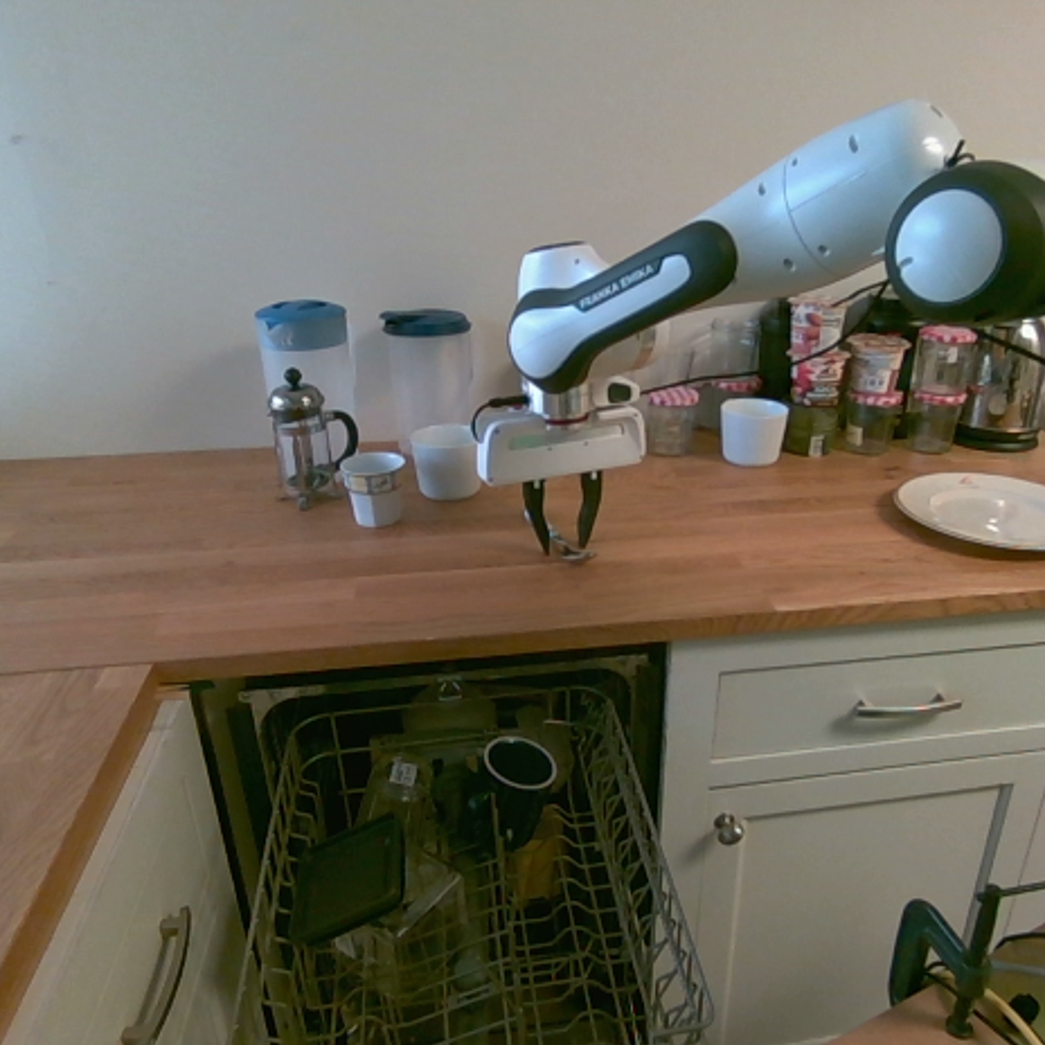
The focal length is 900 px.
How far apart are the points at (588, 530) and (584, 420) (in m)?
0.14
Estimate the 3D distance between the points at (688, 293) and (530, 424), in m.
0.30
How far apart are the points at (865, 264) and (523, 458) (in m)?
0.43
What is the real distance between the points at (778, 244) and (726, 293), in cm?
5.6
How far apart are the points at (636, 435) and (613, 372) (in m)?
0.17
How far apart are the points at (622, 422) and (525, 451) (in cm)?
12.0
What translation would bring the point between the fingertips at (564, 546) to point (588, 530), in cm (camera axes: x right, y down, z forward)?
3.0, -1.9, -0.9
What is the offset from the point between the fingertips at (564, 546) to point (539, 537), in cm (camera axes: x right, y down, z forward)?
-2.9, -1.1, -3.0
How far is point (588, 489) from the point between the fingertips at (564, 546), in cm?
7.8
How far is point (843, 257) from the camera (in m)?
0.70
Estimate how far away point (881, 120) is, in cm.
64.8
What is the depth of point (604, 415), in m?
1.02
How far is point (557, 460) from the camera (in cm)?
103.1
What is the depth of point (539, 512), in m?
1.05
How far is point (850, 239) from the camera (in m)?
0.68
